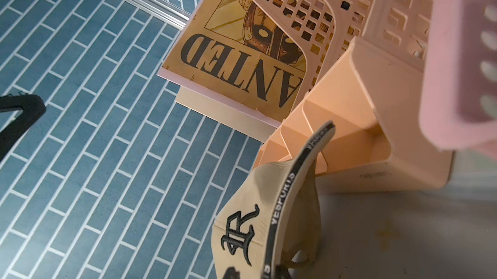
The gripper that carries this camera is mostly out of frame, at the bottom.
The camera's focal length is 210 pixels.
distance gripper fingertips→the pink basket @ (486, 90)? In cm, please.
~10.5 cm
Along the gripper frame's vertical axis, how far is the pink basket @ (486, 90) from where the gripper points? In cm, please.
up by 7.5 cm
